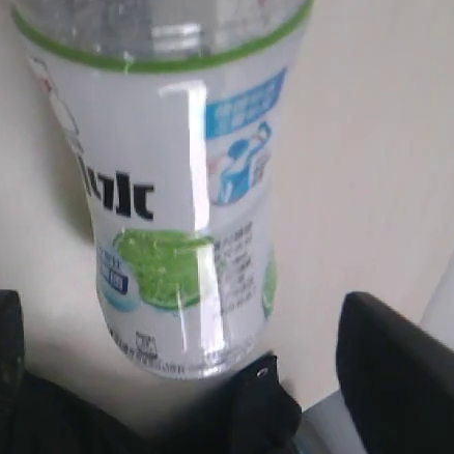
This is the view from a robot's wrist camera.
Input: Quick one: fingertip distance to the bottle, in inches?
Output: approximately 2.5 inches
